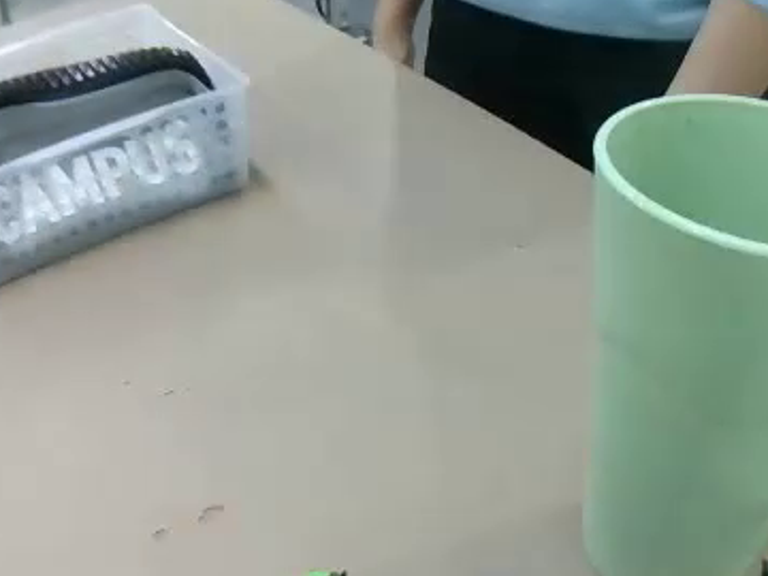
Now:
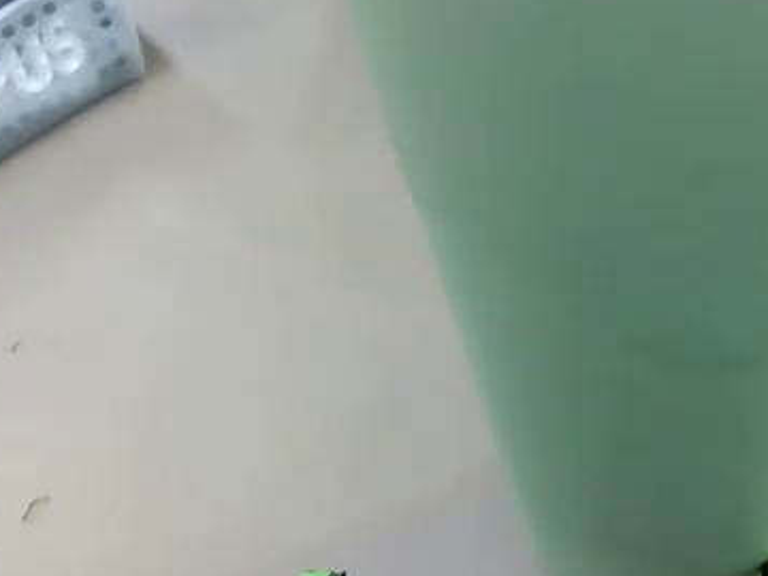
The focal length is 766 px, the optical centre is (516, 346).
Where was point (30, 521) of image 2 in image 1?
[201, 524]
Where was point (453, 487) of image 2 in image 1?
[531, 517]
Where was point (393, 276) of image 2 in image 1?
[478, 378]
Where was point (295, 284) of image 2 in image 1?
[405, 376]
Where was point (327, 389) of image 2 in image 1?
[438, 449]
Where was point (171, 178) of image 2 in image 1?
[287, 280]
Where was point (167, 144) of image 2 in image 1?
[278, 251]
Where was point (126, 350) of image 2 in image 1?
[272, 408]
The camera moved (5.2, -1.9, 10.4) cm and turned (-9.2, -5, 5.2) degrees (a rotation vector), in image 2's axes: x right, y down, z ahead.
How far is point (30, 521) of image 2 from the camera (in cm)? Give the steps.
In image 1: (201, 524)
Lens distortion: too large to triangulate
Depth by eye: about 19.4 cm
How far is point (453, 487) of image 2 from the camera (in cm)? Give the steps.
In image 1: (531, 517)
Lens distortion: small
Corrected for the turn = (531, 517) rotated by (9.2, 5, -5.2) degrees = (607, 387)
Shift in x = 607 - 453 = 154 px
Pixels from centre = 607 - 516 = 91 px
Depth = (focal length * move right - pixels from centre * move ahead) / shift = (766 * 5.2 - 91 * 10.4) / 154 = (3983.2 - 946.4) / 154 = 3036.8 / 154 = 19.7 cm
